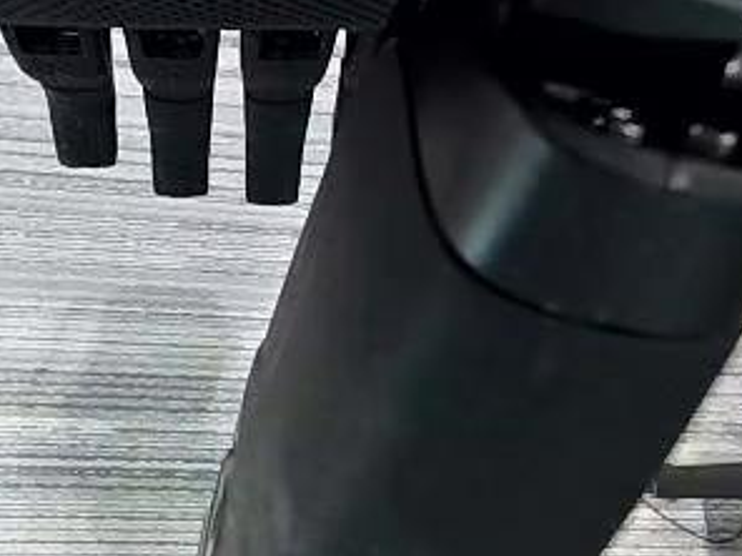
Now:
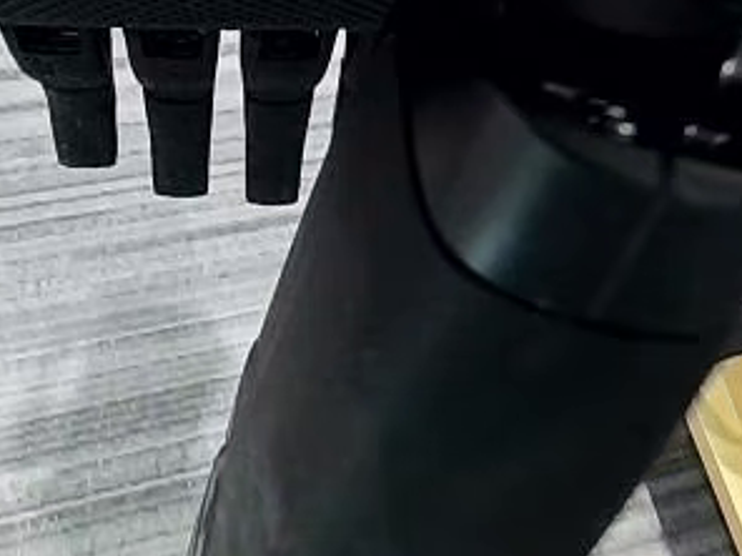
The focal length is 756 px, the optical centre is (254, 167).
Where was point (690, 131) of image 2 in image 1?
on the gripper
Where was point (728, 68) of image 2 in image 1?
on the gripper
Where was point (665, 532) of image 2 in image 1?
out of view
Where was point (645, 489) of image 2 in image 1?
out of view
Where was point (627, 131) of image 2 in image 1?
on the gripper
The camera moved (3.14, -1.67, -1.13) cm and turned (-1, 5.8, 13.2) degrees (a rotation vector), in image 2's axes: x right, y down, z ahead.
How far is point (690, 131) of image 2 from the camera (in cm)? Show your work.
Match in image 1: it moves with the camera, so can't triangulate
Depth ≈ 5.0 cm
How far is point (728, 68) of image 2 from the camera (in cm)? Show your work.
Match in image 1: it moves with the camera, so can't triangulate
Depth ≈ 5.7 cm
